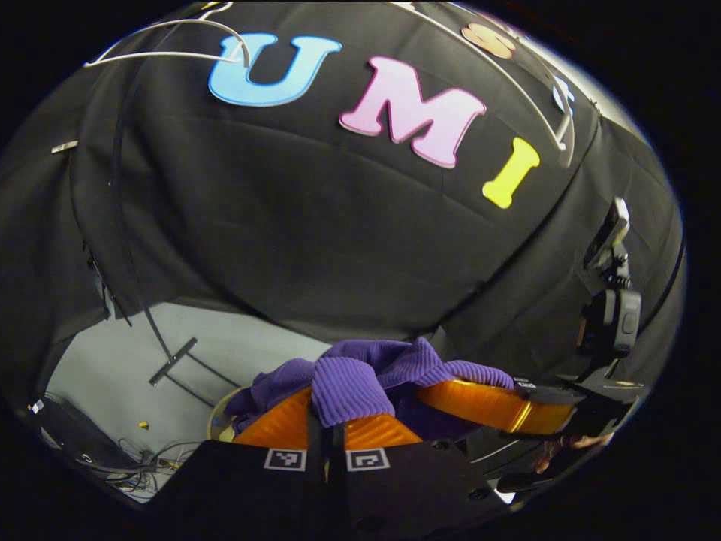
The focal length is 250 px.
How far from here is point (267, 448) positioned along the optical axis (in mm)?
64

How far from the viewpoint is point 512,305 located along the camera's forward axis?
738 mm

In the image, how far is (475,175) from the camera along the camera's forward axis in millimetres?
598

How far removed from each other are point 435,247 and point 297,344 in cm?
74.2

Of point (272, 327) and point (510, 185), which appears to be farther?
point (272, 327)

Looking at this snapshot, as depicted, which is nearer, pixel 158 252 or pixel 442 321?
pixel 158 252

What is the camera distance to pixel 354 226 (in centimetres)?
68.6

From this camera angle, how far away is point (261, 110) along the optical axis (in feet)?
1.41

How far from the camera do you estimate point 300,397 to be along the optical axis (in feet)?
0.39

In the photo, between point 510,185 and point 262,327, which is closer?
point 510,185

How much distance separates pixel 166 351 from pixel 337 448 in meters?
0.96

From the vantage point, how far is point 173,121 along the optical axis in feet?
1.22

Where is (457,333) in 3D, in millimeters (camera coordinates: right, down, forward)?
(399, 285, 889)

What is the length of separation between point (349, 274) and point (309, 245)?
0.584 ft

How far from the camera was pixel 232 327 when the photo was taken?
0.95 m

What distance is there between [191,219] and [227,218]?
0.13 m

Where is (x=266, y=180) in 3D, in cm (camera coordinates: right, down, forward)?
(-24.2, -27.7, 56.6)
